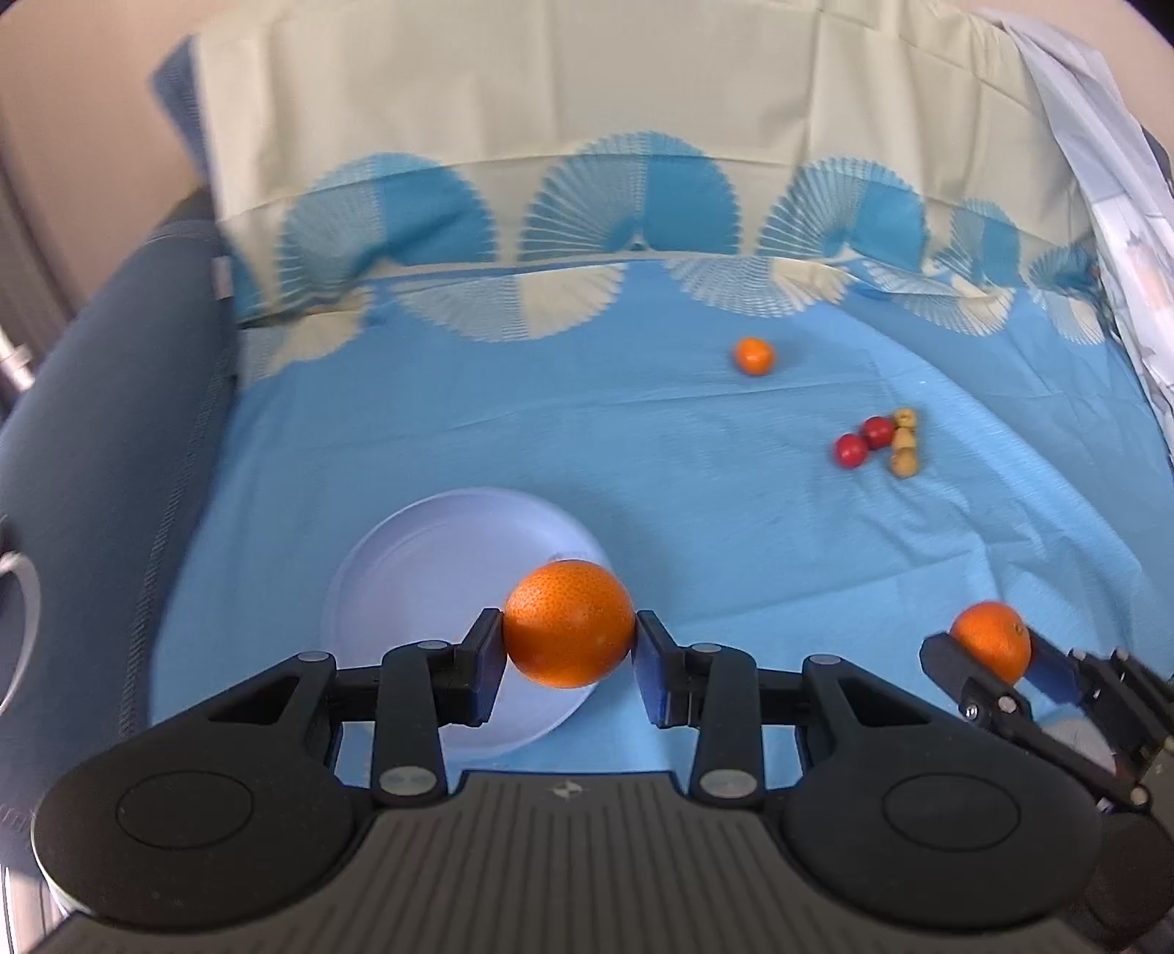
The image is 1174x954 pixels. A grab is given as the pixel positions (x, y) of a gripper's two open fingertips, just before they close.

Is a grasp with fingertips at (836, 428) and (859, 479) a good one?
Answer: Yes

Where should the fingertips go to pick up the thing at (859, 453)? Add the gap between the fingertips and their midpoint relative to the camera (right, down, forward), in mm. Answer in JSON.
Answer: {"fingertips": [[844, 480], [853, 429]], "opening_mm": 65, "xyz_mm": [243, -34, 438]}

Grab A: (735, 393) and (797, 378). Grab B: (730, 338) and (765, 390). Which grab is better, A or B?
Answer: B

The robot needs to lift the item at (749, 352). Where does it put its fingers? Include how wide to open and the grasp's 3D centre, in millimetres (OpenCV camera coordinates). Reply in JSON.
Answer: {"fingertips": [[726, 363], [778, 363]], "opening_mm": 54, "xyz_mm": [175, -125, 502]}

